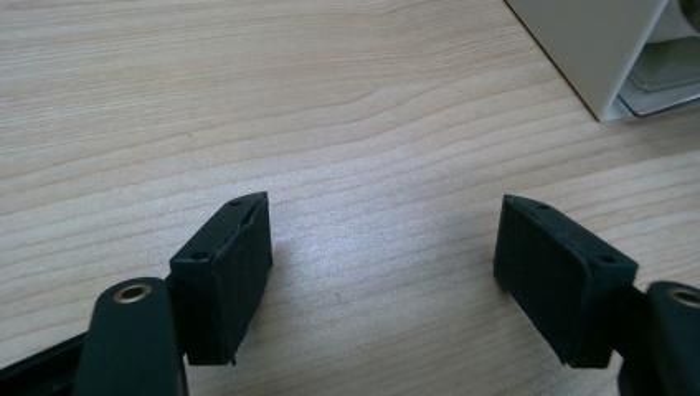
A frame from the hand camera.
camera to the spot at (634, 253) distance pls About 4.3 in from the camera.
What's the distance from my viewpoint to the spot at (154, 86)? 5.6 in from the camera.
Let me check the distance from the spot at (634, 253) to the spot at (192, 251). 4.9 in or so.
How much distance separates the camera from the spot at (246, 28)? That's 6.3 in.
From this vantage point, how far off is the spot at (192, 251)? 2.6 in.
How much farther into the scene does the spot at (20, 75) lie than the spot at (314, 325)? It's 1.7 in deeper.
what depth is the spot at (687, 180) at Estimated at 4.8 in.
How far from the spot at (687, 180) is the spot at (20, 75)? Around 10.0 in.
